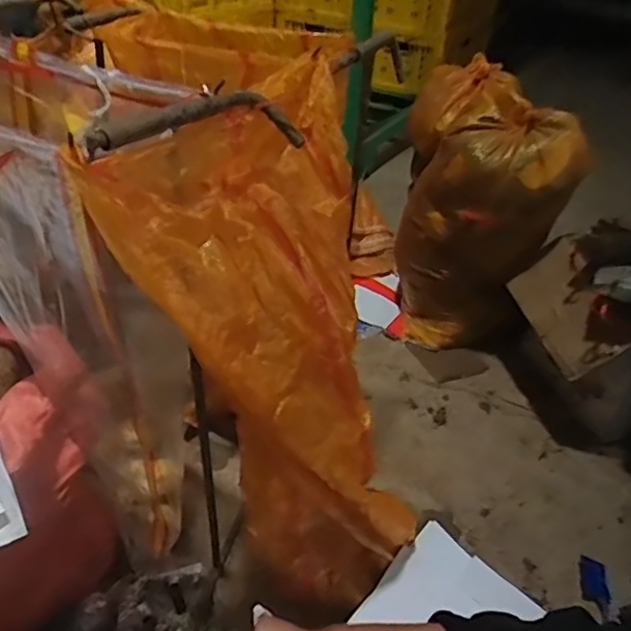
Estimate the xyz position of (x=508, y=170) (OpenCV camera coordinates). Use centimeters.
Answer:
(33.1, -25.0, 103.0)

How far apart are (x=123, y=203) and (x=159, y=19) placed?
487mm

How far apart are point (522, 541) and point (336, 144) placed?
71.6 centimetres

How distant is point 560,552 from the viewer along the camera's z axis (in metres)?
0.962

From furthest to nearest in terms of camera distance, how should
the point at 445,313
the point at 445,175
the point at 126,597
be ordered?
the point at 445,313 → the point at 445,175 → the point at 126,597

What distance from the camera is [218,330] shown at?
0.555 meters

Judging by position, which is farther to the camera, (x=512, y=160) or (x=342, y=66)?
(x=512, y=160)

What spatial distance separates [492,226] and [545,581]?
0.626 m

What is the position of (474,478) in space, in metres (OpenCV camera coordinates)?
(0.282, 0.289, 1.065)

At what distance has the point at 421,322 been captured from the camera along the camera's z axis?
52.04 inches

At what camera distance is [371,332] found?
1.366m

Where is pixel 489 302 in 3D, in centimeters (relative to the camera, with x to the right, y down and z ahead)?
(34.0, -2.5, 116.9)

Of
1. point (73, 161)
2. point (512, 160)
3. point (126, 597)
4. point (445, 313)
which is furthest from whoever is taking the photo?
point (445, 313)

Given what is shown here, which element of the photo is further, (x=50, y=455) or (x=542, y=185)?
(x=542, y=185)

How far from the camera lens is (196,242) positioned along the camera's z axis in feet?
1.770

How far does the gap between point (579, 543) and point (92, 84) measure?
97.0 centimetres

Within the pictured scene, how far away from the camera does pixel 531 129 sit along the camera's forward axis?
3.475 ft

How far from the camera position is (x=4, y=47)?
64.8 centimetres

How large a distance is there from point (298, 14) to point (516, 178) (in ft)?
6.352

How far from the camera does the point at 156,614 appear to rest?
843 millimetres

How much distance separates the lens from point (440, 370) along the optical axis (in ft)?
4.318

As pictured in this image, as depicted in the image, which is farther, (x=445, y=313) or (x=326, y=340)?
(x=445, y=313)

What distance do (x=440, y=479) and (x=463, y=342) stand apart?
0.343 m
